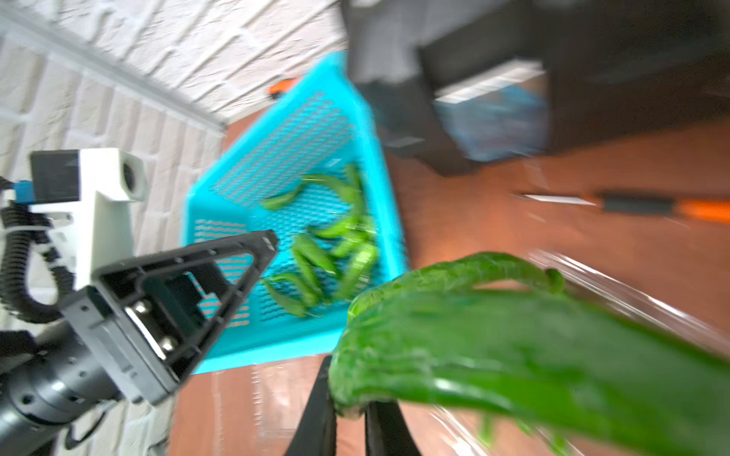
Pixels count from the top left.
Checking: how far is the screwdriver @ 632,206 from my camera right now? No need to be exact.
About 18 centimeters.

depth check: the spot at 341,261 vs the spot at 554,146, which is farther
The spot at 341,261.

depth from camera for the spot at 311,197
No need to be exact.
About 39 centimeters.

